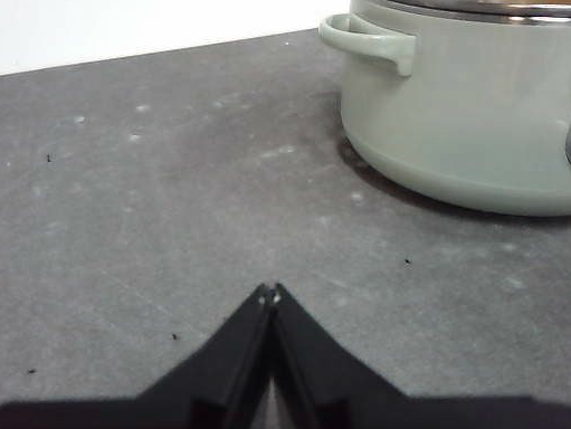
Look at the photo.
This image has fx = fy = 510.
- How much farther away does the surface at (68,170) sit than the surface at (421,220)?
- 3.0 inches
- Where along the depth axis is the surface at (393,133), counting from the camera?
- 13.4 inches
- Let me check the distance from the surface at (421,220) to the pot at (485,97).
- 3.8 inches
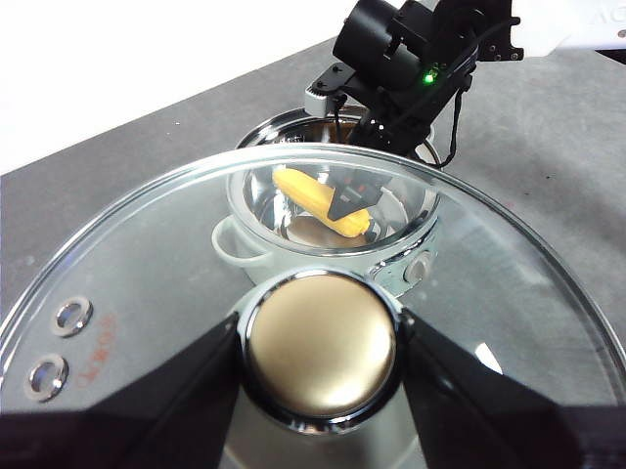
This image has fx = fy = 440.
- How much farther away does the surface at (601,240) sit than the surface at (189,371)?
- 19.5 inches
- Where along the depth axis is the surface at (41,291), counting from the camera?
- 7.2 inches
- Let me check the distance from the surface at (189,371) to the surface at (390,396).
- 1.9 inches
